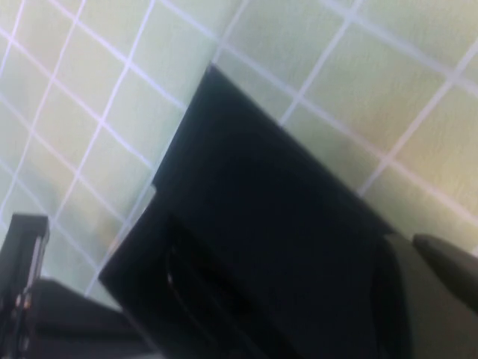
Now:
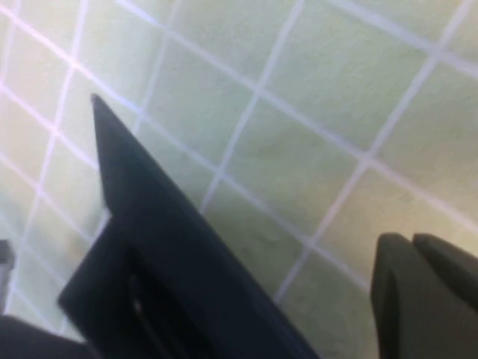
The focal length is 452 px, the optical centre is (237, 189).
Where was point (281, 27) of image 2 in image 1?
[324, 48]
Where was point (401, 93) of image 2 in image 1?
[420, 108]
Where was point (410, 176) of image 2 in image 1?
[422, 175]
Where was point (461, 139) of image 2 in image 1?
[466, 147]
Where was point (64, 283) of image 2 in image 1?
[91, 261]
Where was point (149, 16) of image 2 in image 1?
[206, 30]
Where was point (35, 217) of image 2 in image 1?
[70, 199]
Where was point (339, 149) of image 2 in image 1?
[365, 150]
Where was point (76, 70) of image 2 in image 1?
[130, 70]
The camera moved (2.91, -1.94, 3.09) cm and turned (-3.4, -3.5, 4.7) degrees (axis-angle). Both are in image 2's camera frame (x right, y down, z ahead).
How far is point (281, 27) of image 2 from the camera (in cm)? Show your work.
In image 1: (324, 48)
Lens distortion: small
With the camera's turn undone = (324, 48) rotated by (3.4, 3.5, -4.7) degrees = (342, 8)
Shift in x = 342 - 281 = 61 px
Pixels from centre = 342 - 237 = 105 px
Depth = (focal length · move right - pixels from centre · move ahead) / shift = (452 · 2.91 - 105 · 3.09) / 61 = (1315.32 - 324.45) / 61 = 990.87 / 61 = 16.2 cm
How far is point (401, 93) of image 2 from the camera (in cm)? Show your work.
In image 1: (420, 108)
Lens distortion: small
With the camera's turn undone = (420, 108) rotated by (3.4, 3.5, -4.7) degrees = (447, 61)
Shift in x = 447 - 401 = 46 px
Pixels from centre = 447 - 237 = 210 px
Depth = (focal length · move right - pixels from centre · move ahead) / shift = (452 · 2.91 - 210 · 3.09) / 46 = (1315.32 - 648.9) / 46 = 666.42 / 46 = 14.5 cm
